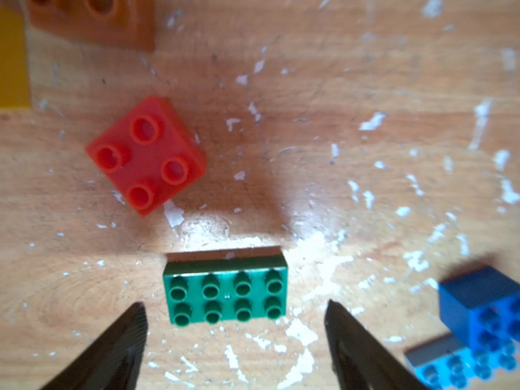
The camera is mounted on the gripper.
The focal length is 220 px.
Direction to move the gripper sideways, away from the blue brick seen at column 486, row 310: left.
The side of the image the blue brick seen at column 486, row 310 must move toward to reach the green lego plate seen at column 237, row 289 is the left.
